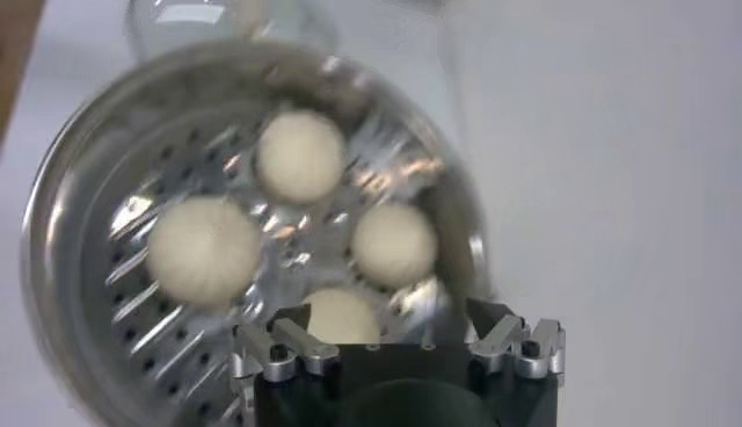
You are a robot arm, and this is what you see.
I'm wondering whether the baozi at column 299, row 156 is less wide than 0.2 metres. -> yes
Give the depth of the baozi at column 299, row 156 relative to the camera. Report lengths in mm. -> 302 millimetres
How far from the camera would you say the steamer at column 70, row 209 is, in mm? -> 229 millimetres
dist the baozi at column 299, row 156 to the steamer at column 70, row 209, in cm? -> 15.2 centimetres
